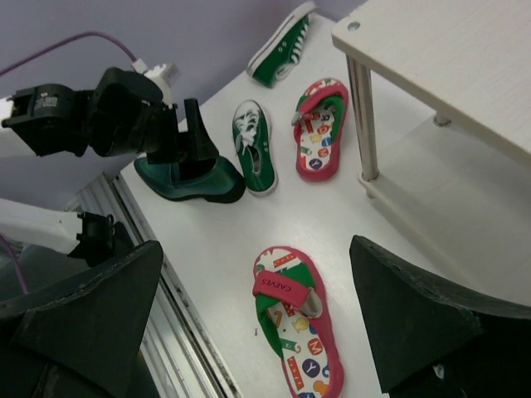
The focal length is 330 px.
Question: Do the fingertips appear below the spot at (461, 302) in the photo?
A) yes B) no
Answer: B)

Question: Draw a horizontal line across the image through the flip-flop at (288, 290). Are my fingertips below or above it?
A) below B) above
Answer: B)

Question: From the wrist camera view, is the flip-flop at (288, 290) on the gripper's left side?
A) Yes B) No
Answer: B)

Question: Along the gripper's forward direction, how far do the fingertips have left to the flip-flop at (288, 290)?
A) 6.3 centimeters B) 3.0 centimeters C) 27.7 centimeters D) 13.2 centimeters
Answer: D)

